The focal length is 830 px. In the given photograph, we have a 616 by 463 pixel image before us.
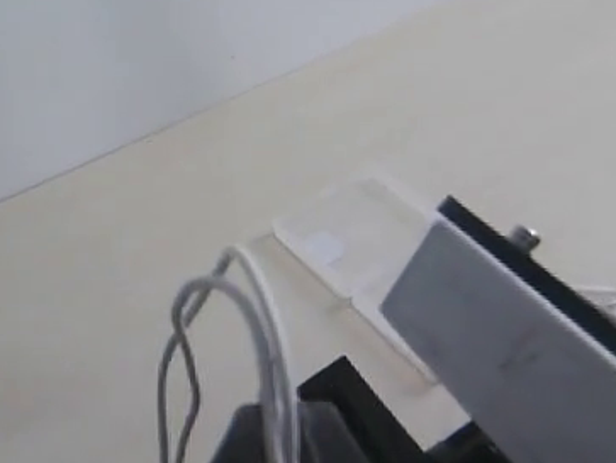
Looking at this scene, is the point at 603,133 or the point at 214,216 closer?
the point at 214,216

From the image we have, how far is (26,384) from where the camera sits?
1.853ft

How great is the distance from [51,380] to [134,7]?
0.299m

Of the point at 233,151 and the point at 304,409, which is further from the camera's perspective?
the point at 233,151

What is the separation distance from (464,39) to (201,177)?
0.318 m

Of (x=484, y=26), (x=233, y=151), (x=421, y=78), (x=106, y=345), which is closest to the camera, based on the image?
(x=106, y=345)

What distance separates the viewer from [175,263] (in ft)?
2.101

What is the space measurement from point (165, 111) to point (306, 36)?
0.518 ft

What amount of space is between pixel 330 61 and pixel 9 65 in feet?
1.057

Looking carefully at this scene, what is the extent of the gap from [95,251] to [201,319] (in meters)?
0.113

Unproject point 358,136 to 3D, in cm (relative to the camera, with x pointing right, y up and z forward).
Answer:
(4.5, 8.4, 74.4)

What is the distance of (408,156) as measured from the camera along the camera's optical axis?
72.3 centimetres

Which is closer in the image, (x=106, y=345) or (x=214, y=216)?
(x=106, y=345)

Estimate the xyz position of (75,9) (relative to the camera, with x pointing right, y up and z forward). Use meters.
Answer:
(-0.176, 0.168, 0.631)

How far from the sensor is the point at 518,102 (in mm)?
773

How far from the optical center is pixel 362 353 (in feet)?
1.893

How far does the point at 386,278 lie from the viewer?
2.043 ft

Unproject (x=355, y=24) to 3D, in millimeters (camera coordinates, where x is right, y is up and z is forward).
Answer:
(47, 205, 833)

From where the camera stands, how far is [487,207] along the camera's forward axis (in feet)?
2.214

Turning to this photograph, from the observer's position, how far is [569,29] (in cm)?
85.4

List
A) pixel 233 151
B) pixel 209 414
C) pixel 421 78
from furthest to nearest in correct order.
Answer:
pixel 421 78, pixel 233 151, pixel 209 414

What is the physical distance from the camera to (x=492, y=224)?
0.663m

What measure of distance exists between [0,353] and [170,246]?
0.489ft
